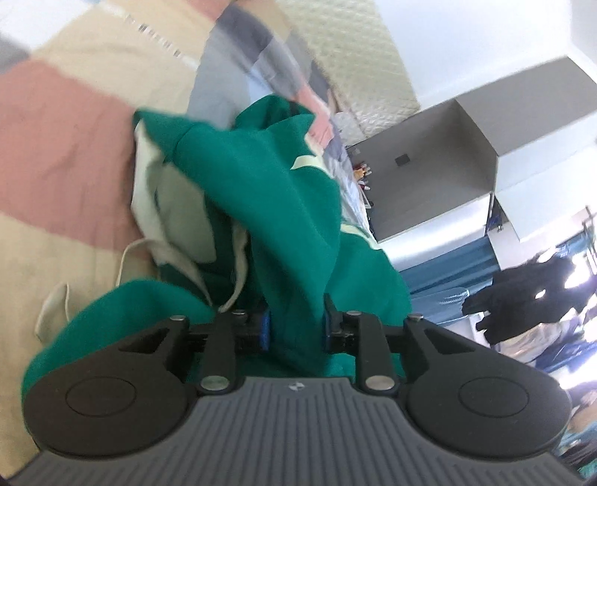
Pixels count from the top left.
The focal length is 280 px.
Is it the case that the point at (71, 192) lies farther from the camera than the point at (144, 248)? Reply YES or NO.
NO.

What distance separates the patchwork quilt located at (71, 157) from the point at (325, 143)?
86.9 centimeters.

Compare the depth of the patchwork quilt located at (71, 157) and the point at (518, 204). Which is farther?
The point at (518, 204).

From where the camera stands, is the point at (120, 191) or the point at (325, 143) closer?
The point at (120, 191).

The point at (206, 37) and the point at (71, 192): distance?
51.7 centimeters.

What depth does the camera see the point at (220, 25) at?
55.2 centimeters.

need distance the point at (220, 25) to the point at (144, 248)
64.1 centimeters.

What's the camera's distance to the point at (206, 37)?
49.5 centimeters.

